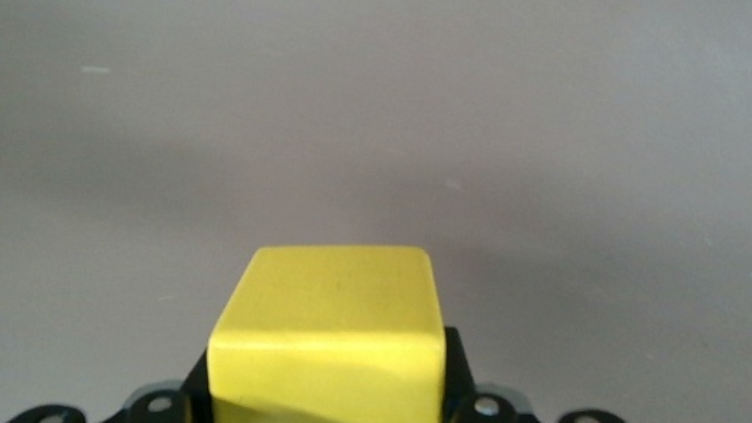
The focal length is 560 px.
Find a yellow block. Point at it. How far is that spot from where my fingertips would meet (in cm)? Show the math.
Where the fingertips would meet: at (342, 357), depth ≈ 16.4 cm
Yellow block: at (326, 342), depth ≈ 12.2 cm
Forward = object depth - fingertip depth = 12.2 - 16.4 = -4.2 cm
Right of the fingertips ≈ -0.1 cm
Down from the fingertips ≈ -1.8 cm
Distance = sqrt(forward^2 + right^2 + down^2) = sqrt((-4.2)^2 + (-0.1)^2 + (-1.8)^2) = 4.6 cm
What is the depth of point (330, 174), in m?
0.337
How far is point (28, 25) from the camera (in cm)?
32.5
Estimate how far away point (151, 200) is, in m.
0.345
